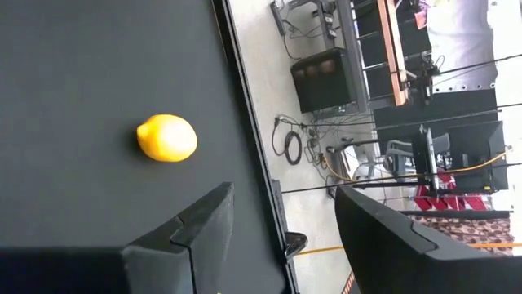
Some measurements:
the lemon distance along gripper axis:
0.169 m
L/R offset to the lemon:
0.113 m left
